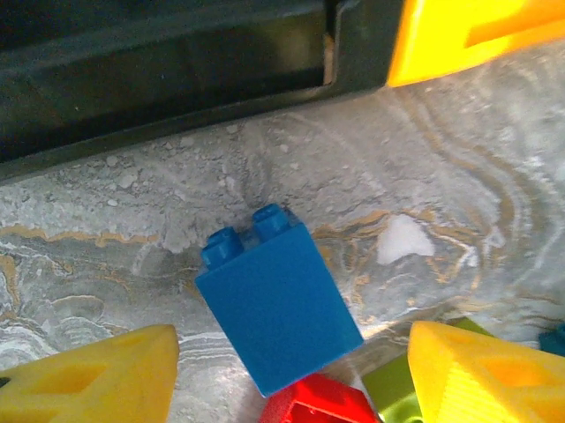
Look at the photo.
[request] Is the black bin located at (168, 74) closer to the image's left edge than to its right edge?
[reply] yes
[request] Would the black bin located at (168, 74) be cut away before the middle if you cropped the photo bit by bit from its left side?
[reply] yes
